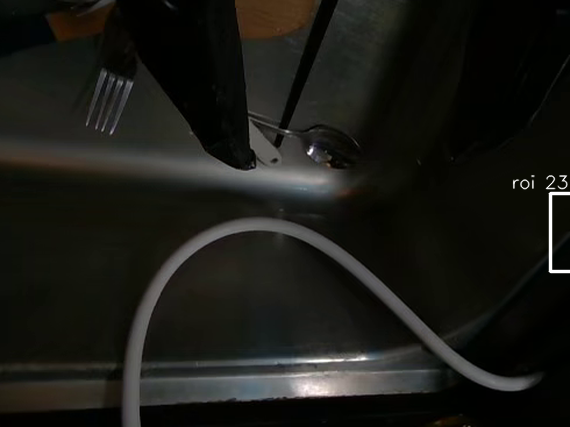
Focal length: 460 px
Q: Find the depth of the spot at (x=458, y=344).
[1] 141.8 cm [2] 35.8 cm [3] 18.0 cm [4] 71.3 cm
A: 2
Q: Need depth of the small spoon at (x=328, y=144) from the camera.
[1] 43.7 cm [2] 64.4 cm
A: 1
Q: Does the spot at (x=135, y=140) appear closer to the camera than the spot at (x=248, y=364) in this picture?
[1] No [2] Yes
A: 1
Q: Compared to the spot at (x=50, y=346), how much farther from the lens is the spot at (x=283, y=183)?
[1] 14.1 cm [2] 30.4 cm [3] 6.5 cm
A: 1
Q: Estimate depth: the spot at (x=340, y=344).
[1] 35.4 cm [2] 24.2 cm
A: 1
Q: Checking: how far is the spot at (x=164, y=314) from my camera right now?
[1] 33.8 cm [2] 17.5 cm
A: 1
